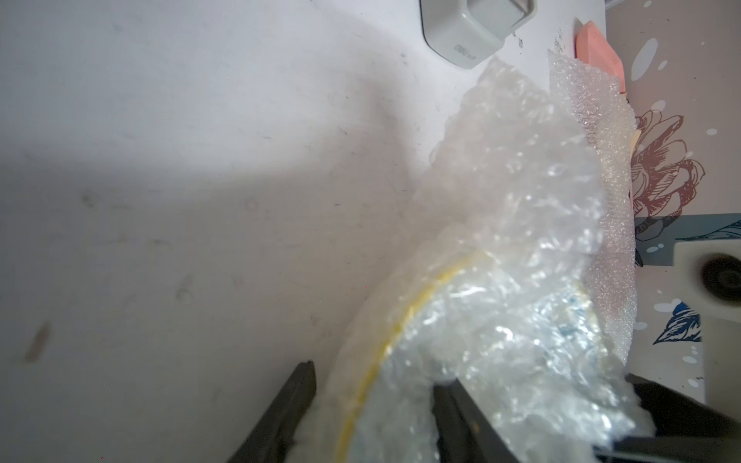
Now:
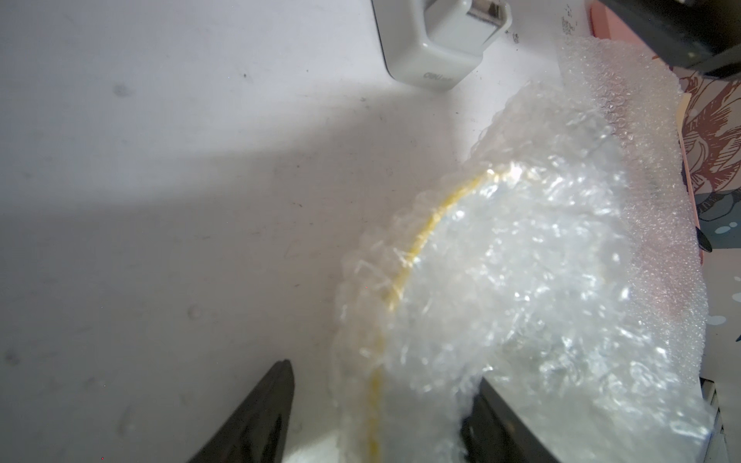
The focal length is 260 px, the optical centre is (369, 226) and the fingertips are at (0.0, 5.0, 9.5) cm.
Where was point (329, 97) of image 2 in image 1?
[376, 44]
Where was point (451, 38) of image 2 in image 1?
[485, 15]
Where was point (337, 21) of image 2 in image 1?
out of view
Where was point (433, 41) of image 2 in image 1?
[471, 14]
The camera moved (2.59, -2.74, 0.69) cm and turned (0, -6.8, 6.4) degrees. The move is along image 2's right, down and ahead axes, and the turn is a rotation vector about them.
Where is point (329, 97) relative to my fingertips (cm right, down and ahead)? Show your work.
Match in image 1: (376, 44)
Lens distortion: small
Corrected for the turn = (376, 44) rotated by (0, 6.8, -6.4) degrees = (386, 42)
Disparity in x = 386 - 329 = 57 px
Pixels from centre = 386 - 369 = 17 px
Depth = (focal length * move right - pixels from centre * move ahead) / disparity = (260 * 2.59 - 17 * 0.69) / 57 = (673.4 - 11.73) / 57 = 661.67 / 57 = 11.6 cm
Right of the camera ≈ -1.8 cm
Down from the camera ≈ -5.4 cm
Offset = (right, down, depth) - fingertips = (-1.8, -5.4, 11.6) - (0.0, 5.0, 9.5) = (-1.8, -10.4, 2.1) cm
If I closed now, would that point be between the fingertips? no
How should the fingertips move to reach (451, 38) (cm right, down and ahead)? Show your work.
Match in image 1: (485, 15)
Lens distortion: small
Corrected for the turn = (485, 15) rotated by (0, 6.8, -6.4) degrees = (498, -11)
Disparity in y = -11 - 38 = -49 px
Pixels from centre = -11 - 226 = -237 px
Depth = (focal length * move down - pixels from centre * move ahead) / disparity = (260 * (-2.74) - (-237) * 0.69) / (-49) = (-712.4 - (-163.53)) / (-49) = -548.87 / (-49) = 11.2 cm
Right of the camera ≈ 3.5 cm
Down from the camera ≈ -7.6 cm
Offset = (right, down, depth) - fingertips = (3.5, -7.6, 11.2) - (0.0, 5.0, 9.5) = (3.5, -12.6, 1.7) cm
If I closed now, would that point be between the fingertips? no
